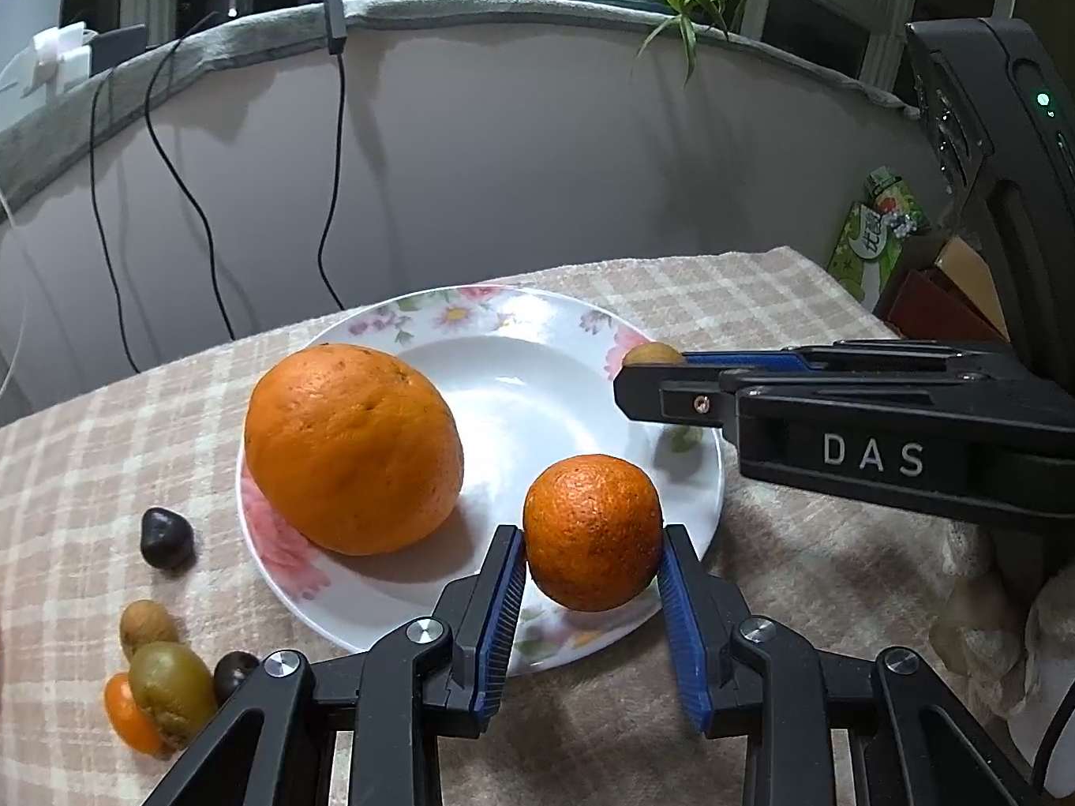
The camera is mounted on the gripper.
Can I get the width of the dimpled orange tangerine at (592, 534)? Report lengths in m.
0.034
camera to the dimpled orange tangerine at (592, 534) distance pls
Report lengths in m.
0.105
